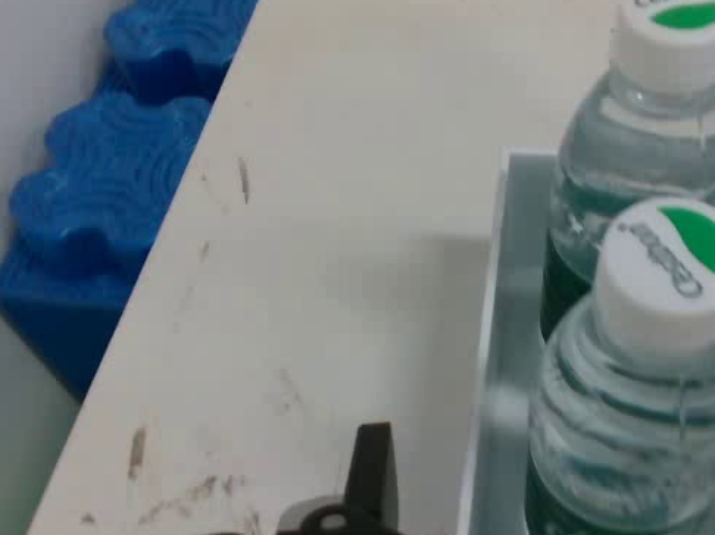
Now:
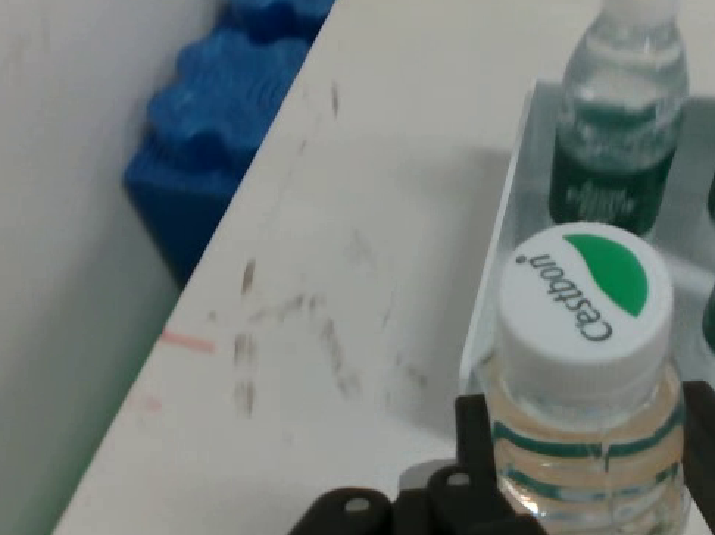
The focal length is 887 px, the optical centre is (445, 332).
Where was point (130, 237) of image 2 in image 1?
[7, 362]
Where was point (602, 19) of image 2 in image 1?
[616, 79]
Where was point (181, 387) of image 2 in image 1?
out of view
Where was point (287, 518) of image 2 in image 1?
out of view
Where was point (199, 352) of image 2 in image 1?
out of view
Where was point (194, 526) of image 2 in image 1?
out of view
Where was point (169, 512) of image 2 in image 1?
out of view
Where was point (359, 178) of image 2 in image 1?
[282, 290]
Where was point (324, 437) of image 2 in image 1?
out of view
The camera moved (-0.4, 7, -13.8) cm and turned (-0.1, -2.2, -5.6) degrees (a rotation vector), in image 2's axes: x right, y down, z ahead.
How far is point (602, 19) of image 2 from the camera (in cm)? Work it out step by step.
Match in image 1: (616, 79)
Lens distortion: small
Corrected for the turn = (616, 79) rotated by (0.1, 2.2, 5.6) degrees = (676, 95)
Parallax in y = 95 - 19 = 76 px
Pixels from centre = 95 - 332 = -237 px
Depth = (focal length * move down - pixels from centre * move ahead) / parallax = (887 * 7 - (-237) * (-13.8)) / 76 = (6209 - 3270.6) / 76 = 2938.4 / 76 = 38.7 cm
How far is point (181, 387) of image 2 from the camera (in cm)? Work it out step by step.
Match in image 1: out of view, so can't triangulate
Estimated depth ~ 48.2 cm
